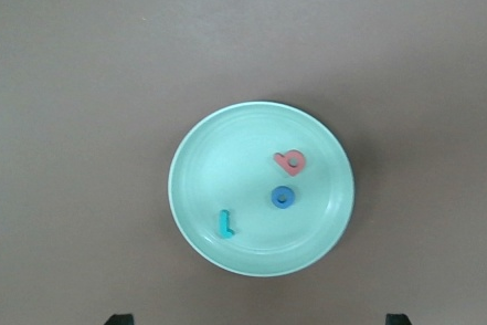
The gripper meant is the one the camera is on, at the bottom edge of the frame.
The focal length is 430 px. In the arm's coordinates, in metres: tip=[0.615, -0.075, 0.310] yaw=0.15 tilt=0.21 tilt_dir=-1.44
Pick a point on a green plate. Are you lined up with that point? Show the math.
Green plate: pixel (224, 168)
Where the gripper would land: (279, 135)
Error right in the image ~ -0.062 m
Error up in the image ~ -0.035 m
Image right, in the arm's axes = (cos(yaw), sin(yaw)) = (cos(0.15), sin(0.15)) = (0.989, 0.149)
Image up, in the arm's axes = (-sin(yaw), cos(yaw)) = (-0.149, 0.989)
Move = error right * image right + error up * image up = -0.062 * (0.989, 0.149) + (-0.035) * (-0.149, 0.989) = (-0.056, -0.044) m
Goal = tip + move = (0.615, -0.075) + (-0.056, -0.044) = (0.559, -0.119) m
Length of the move = sqrt((-0.056)**2 + (-0.044)**2) = 0.071 m
Lined up (within 0.02 m)? 0.071 >= 0.02, so no
